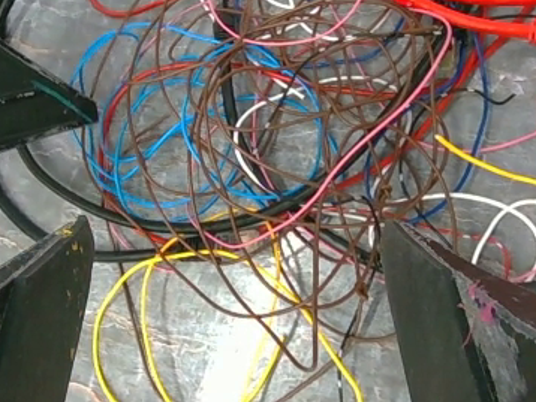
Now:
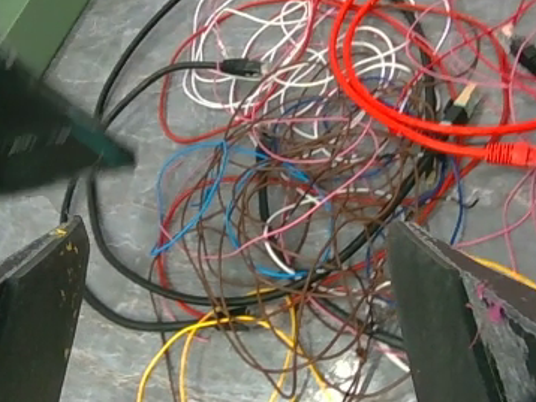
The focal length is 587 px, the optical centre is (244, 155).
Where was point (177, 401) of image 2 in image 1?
[141, 344]
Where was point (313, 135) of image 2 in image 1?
[288, 3]
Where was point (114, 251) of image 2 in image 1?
[43, 163]
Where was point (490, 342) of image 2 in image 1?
on the gripper
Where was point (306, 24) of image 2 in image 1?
out of view
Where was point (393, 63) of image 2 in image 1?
out of view
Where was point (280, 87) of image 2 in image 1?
out of view
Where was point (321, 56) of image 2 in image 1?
out of view
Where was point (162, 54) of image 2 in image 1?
out of view
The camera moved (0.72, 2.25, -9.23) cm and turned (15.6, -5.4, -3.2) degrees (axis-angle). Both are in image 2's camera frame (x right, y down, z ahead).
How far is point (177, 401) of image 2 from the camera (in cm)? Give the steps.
Same point in image 1: (141, 344)
Lens distortion: small
With the camera's turn undone = (141, 344) rotated by (-15.6, 5.4, 3.2) degrees = (171, 533)
Shift in y = 533 - 401 = 132 px
Pixels from centre = 533 - 155 = 378 px
Depth = (focal length * move down - pixels from centre * move ahead) / shift = (587 * 2.25 - 378 * (-9.23)) / 132 = (1320.75 - (-3488.94)) / 132 = 4809.69 / 132 = 36.4 cm
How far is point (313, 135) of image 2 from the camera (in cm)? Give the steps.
Same point in image 1: (288, 3)
Lens distortion: small
With the camera's turn undone = (288, 3) rotated by (-15.6, 5.4, 3.2) degrees = (346, 169)
Shift in y = 169 - 135 = 34 px
Pixels from centre = 169 - 155 = 14 px
Depth = (focal length * move down - pixels from centre * move ahead) / shift = (587 * 2.25 - 14 * (-9.23)) / 34 = (1320.75 - (-129.22)) / 34 = 1449.97 / 34 = 42.6 cm
